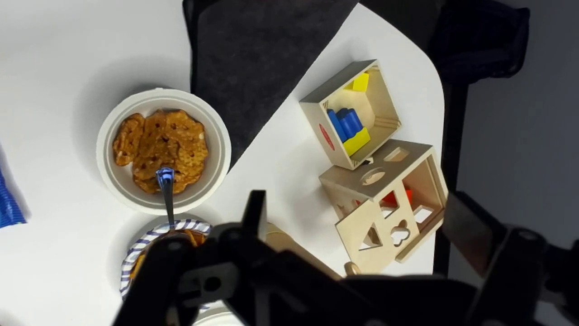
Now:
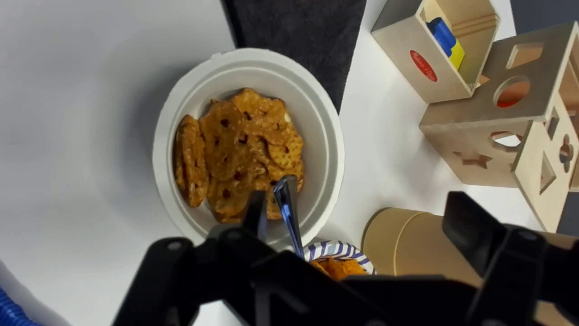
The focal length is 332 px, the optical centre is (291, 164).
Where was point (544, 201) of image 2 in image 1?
[363, 258]
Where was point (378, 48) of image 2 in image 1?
[302, 113]
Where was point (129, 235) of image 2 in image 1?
[78, 167]
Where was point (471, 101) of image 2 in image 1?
[352, 173]
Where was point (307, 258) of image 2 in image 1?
[180, 226]
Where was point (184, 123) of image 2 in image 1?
[132, 117]
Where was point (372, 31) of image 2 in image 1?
[300, 101]
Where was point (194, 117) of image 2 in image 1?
[143, 116]
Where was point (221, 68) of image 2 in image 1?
[160, 96]
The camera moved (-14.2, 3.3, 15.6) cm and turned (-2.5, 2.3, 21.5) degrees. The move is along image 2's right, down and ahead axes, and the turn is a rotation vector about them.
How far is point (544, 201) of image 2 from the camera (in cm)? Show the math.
Same point in image 1: (363, 258)
Lens distortion: small
Corrected for the turn = (363, 258) rotated by (2.5, -2.3, -21.5) degrees = (375, 212)
Shift in x = 375 - 544 = -169 px
Pixels from centre = 375 - 291 = 84 px
Depth = (focal length * move right - pixels from centre * move ahead) / shift = (332 * (-14.2) - 84 * 15.6) / (-169) = (-4714.4 - 1310.4) / (-169) = -6024.8 / (-169) = 35.6 cm
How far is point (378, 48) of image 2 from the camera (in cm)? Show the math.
Same point in image 1: (302, 113)
Lens distortion: small
Corrected for the turn = (302, 113) rotated by (2.5, -2.3, -21.5) degrees = (267, 100)
Shift in x = 267 - 378 = -111 px
Pixels from centre = 267 - 291 = -24 px
Depth = (focal length * move right - pixels from centre * move ahead) / shift = (332 * (-14.2) - (-24) * 15.6) / (-111) = (-4714.4 - (-374.4)) / (-111) = -4340 / (-111) = 39.1 cm
